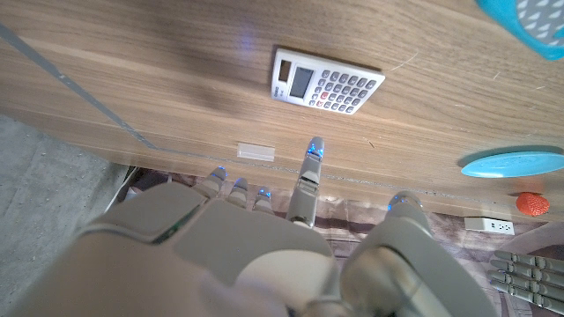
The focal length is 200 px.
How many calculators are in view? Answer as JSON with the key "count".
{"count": 1}
Estimate how far from the lens the spot at pixel (x=484, y=269) is.
Roughly 29.7 inches.
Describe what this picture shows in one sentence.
A grey robot hand reaches over a wood-grain tabletop with a small white calculator on it, while blue items, a small red object and another robot hand can be seen on the right.
More than 15 inches between the camera and the calculator at (x=326, y=84)? Return a boolean.
False
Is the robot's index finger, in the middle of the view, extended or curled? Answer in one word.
Extended
